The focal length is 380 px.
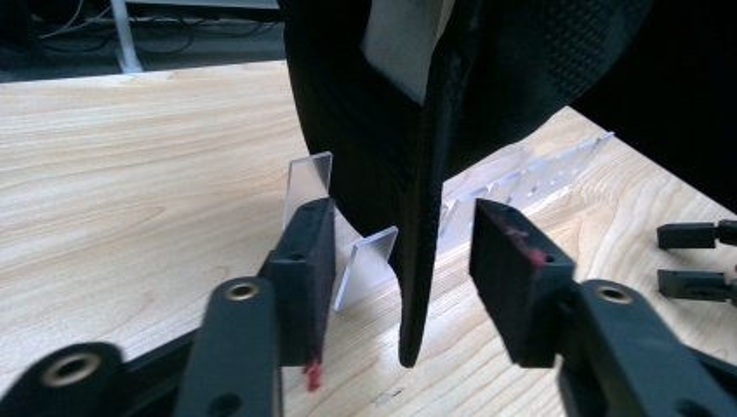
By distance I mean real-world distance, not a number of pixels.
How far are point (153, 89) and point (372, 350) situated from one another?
0.296 meters

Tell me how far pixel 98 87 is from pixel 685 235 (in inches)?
20.77

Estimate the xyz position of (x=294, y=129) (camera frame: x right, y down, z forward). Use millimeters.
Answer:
(-68, -73, 345)

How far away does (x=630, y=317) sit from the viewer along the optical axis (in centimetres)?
6.2

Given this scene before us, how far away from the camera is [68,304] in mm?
195

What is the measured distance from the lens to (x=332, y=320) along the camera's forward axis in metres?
0.224

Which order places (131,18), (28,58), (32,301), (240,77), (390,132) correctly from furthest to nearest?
(131,18)
(28,58)
(240,77)
(32,301)
(390,132)

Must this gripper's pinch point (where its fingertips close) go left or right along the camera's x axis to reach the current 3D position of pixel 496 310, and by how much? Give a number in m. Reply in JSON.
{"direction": "right", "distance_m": 0.021}

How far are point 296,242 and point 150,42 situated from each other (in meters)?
1.882

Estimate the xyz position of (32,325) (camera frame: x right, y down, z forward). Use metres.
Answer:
(-0.166, 0.058, 0.184)

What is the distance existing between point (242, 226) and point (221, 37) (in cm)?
181.6

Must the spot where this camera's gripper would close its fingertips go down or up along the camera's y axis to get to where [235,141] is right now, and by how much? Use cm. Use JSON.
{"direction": "up", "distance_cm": 6.4}

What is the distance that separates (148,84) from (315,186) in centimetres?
22.2

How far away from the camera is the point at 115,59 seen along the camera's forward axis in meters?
1.423

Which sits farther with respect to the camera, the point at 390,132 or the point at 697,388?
the point at 390,132

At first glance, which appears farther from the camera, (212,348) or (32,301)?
(32,301)

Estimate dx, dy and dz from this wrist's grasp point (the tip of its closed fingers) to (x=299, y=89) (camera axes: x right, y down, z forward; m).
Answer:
(-0.049, -0.075, 0.101)

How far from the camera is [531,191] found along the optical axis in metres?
0.312

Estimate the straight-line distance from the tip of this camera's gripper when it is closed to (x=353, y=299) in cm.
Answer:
13.1

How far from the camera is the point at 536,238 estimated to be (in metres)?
0.081

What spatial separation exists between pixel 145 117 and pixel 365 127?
0.739 feet

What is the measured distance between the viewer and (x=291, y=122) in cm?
35.1

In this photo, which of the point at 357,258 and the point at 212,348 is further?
the point at 357,258

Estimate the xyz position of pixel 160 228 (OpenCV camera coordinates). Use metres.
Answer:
(-0.133, 0.013, 0.240)

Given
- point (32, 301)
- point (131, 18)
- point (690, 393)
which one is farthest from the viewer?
point (131, 18)

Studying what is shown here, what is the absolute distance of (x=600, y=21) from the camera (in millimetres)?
69

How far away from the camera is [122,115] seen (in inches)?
11.98
